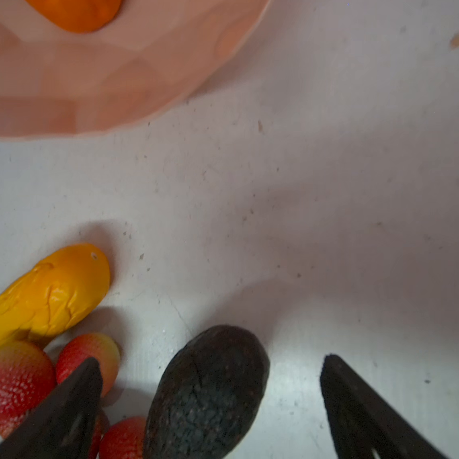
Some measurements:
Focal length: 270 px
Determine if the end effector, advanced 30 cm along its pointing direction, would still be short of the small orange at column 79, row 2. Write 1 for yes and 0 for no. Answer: 0
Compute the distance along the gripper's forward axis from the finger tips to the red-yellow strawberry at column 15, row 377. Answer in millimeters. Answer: 38
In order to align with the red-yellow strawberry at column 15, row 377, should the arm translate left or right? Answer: left
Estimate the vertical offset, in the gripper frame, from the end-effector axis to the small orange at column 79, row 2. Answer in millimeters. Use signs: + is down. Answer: -123
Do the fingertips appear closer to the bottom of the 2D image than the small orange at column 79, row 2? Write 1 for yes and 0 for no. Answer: 1
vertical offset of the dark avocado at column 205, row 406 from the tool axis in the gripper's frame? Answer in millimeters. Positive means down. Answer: 42
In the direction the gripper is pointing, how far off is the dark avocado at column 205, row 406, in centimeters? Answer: 1.3
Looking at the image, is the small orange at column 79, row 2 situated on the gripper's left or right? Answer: left
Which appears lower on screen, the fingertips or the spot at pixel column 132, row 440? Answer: the spot at pixel column 132, row 440
